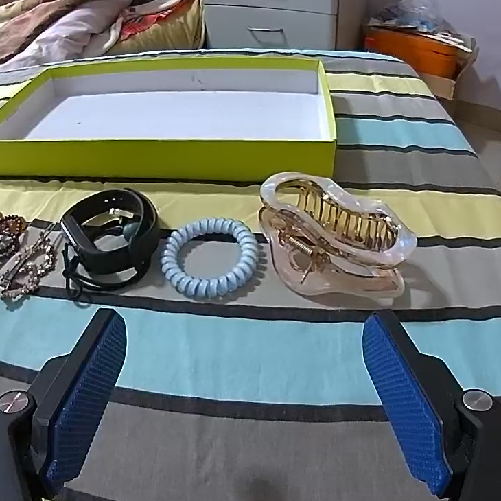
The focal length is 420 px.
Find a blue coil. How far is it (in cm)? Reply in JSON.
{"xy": [189, 286], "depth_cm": 20.7}
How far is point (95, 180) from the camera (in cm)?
29.0
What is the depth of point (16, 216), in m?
0.247
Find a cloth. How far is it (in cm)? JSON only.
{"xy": [246, 493], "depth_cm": 13.1}
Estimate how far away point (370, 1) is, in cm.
129.1
